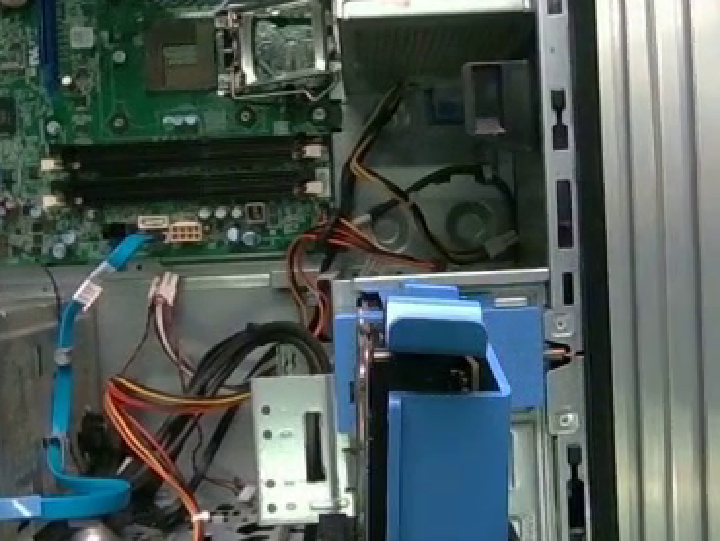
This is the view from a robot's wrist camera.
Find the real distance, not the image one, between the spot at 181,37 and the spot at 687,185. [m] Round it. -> 0.32 m
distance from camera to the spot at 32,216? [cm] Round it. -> 45 cm
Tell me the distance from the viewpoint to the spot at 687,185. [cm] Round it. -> 47 cm
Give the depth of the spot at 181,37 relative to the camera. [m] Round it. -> 0.45 m
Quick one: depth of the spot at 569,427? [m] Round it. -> 0.30 m
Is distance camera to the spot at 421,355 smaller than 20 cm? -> yes
